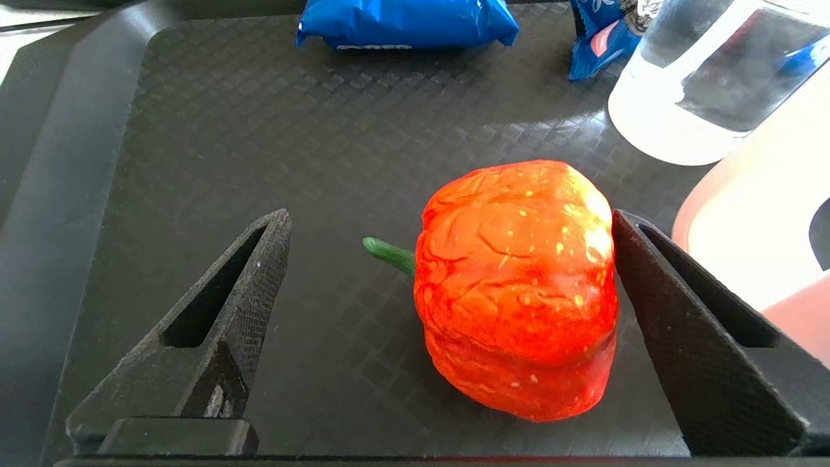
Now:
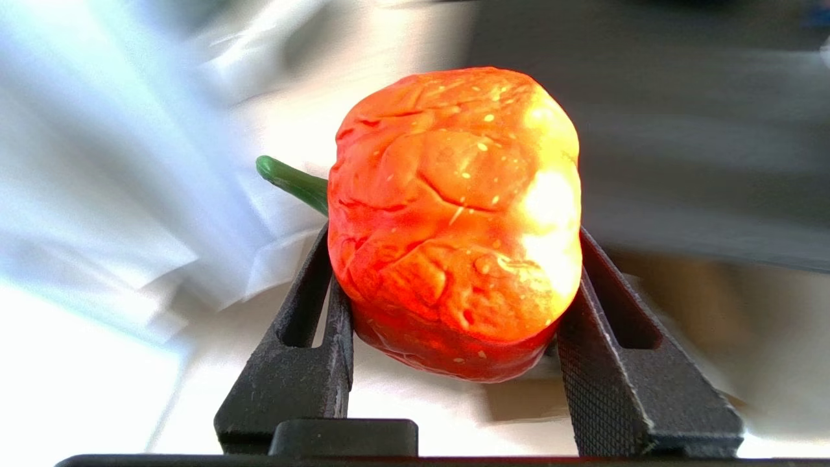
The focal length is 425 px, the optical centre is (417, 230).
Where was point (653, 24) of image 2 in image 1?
[287, 113]
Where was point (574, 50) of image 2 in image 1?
[157, 186]
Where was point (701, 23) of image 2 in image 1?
[353, 99]
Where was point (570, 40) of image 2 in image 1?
[152, 167]
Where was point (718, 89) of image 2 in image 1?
[382, 210]
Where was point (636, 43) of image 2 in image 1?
[261, 152]
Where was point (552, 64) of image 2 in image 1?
[116, 223]
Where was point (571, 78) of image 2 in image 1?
[149, 244]
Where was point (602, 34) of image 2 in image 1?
[207, 144]
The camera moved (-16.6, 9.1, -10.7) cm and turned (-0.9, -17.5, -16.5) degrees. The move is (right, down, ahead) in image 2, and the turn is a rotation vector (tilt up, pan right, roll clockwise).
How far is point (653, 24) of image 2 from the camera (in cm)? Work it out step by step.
In image 1: (287, 113)
Lens distortion: small
With the camera's turn undone = (287, 113) rotated by (0.9, 17.5, 16.5) degrees = (457, 97)
Shift in x = 457 - 653 = -196 px
Pixels from centre = 457 - 417 = 40 px
Depth = (focal length × move right - pixels from centre × move ahead) / shift = (425 × (-16.6) - 40 × (-10.7)) / (-196) = (-7055 - (-428)) / (-196) = -6627 / (-196) = 33.8 cm
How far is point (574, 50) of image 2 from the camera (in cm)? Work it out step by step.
In image 1: (157, 186)
Lens distortion: small
With the camera's turn undone = (157, 186) rotated by (0.9, 17.5, 16.5) degrees = (330, 138)
Shift in x = 330 - 574 = -244 px
Pixels from centre = 330 - 417 = -87 px
Depth = (focal length × move right - pixels from centre × move ahead) / shift = (425 × (-16.6) - (-87) × (-10.7)) / (-244) = (-7055 - 930.9) / (-244) = -7985.9 / (-244) = 32.7 cm
